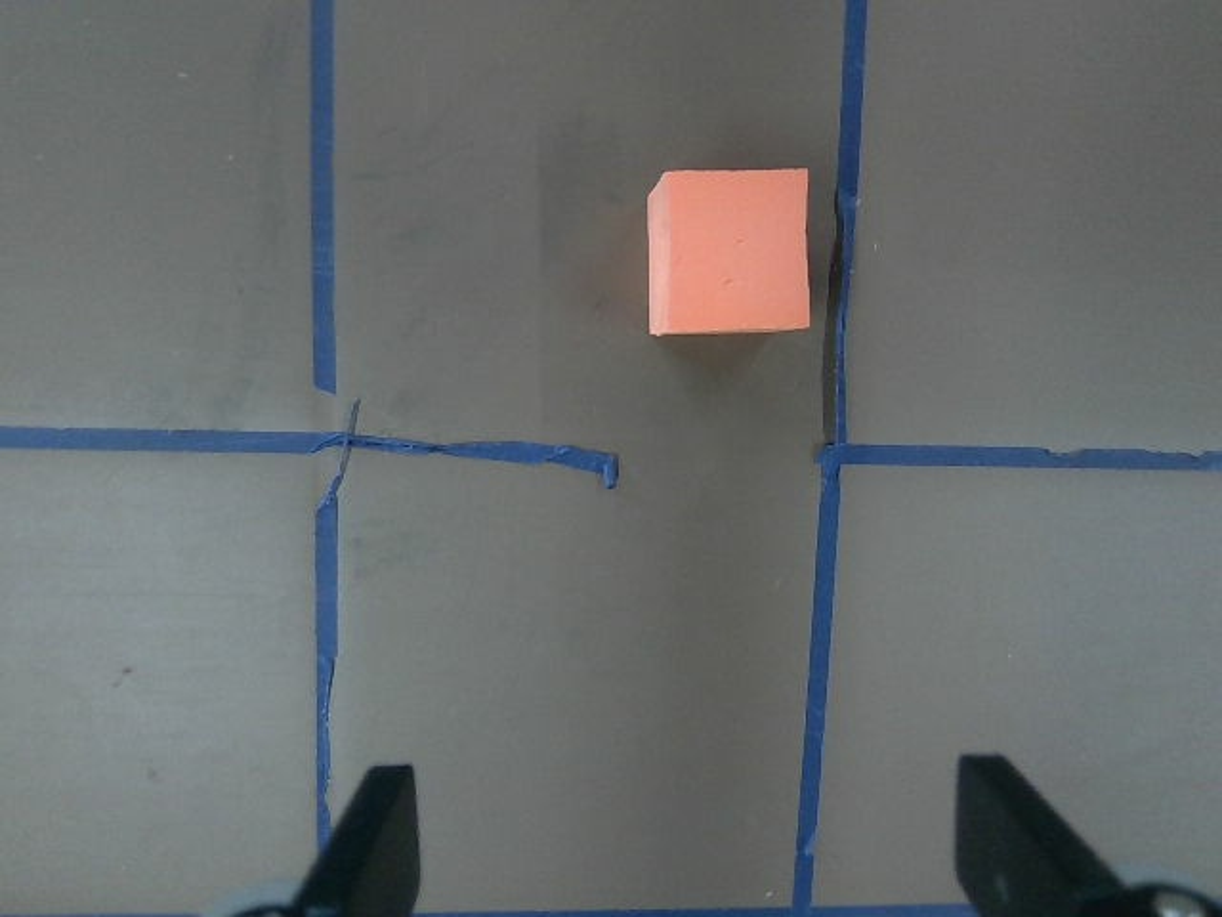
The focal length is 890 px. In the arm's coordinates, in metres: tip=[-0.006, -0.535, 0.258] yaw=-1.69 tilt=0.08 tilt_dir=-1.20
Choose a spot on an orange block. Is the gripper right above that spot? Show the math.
Orange block: pixel (728, 230)
Going straight down, the gripper lands at: (606, 547)
Gap right in the image ≈ 0.047 m
Gap up in the image ≈ 0.136 m
Image right, in the arm's axes = (cos(yaw), sin(yaw)) = (cos(-1.69), sin(-1.69)) = (-0.119, -0.993)
Image up, in the arm's axes = (-sin(yaw), cos(yaw)) = (0.993, -0.119)
Move = gap right * image right + gap up * image up = 0.047 * (-0.119, -0.993) + 0.136 * (0.993, -0.119) = (0.129, -0.063) m
New position = tip + move = (-0.006, -0.535) + (0.129, -0.063) = (0.123, -0.598) m
Length of the move = sqrt(0.129^2 + (-0.063)^2) = 0.144 m
Lined up (within 0.02 m)? 0.144 >= 0.02, so no
